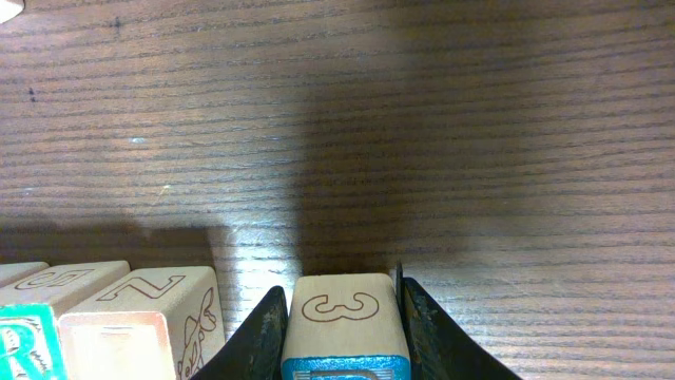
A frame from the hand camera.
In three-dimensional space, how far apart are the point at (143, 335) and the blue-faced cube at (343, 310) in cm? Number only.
5.1
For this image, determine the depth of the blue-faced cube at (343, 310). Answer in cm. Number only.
8.6
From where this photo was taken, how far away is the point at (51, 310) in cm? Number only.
8.8
